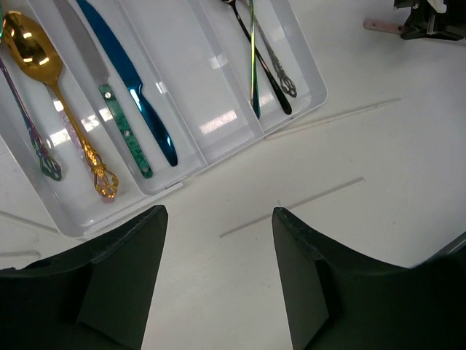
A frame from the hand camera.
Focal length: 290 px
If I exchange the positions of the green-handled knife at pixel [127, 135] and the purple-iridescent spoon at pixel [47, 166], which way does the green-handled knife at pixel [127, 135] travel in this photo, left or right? left
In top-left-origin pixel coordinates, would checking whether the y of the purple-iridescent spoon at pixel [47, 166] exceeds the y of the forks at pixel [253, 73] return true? yes
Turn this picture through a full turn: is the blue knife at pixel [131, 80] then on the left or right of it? left
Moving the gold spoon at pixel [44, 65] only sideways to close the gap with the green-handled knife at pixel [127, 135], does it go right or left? right
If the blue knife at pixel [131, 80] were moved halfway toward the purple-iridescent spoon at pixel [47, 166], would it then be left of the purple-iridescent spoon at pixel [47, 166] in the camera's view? no
